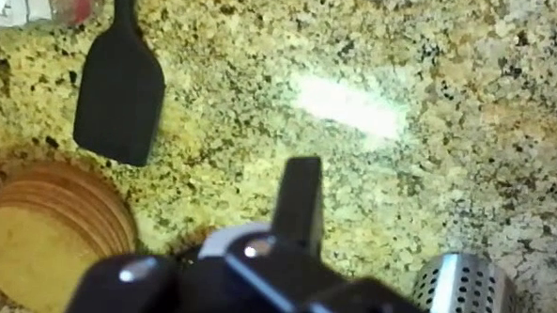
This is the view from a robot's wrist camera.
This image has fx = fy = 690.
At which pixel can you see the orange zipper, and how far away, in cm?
I don't see any orange zipper in this image.
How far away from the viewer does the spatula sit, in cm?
79.3 cm
